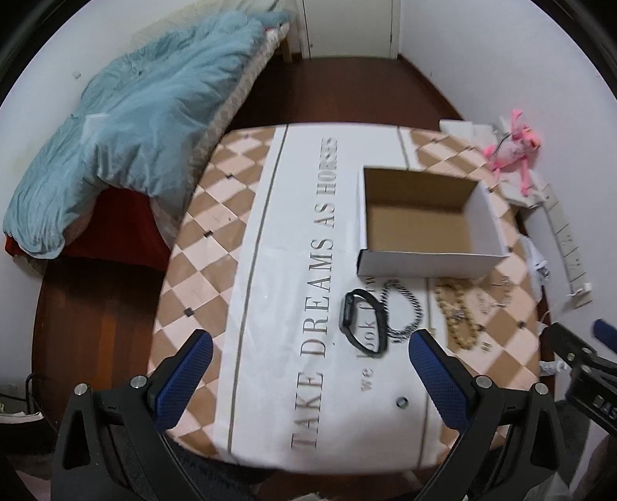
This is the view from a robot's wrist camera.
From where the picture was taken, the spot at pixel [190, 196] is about 45.2 cm away.
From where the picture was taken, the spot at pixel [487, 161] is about 36.9 cm away.
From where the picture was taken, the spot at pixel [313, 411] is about 22.1 cm away.
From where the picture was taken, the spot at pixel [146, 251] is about 52.5 cm away.
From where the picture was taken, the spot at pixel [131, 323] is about 78.5 cm away.
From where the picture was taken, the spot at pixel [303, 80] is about 149.0 cm away.
